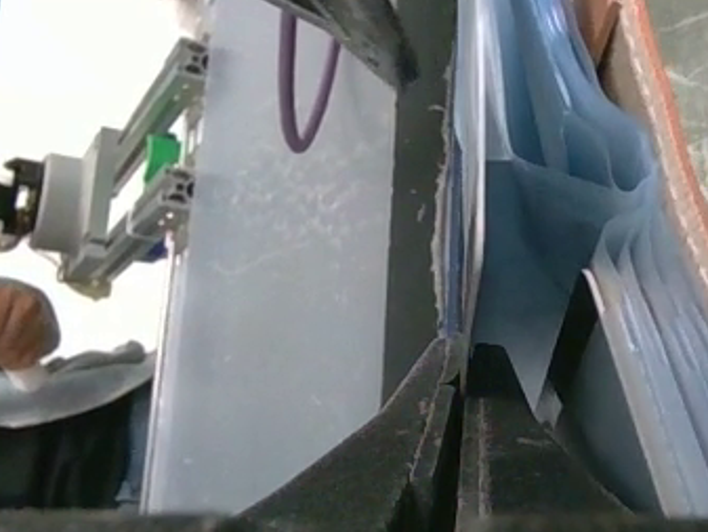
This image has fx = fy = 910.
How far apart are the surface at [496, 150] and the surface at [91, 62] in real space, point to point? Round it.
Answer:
107 inches
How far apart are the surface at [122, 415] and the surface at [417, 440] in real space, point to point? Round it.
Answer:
43 inches
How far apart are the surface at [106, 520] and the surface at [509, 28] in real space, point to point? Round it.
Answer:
4 inches
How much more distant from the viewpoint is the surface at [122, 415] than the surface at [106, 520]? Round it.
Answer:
44 inches
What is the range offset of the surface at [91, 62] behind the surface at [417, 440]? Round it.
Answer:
102 inches
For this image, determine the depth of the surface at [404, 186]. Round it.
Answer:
16 inches
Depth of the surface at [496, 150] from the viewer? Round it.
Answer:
5 inches
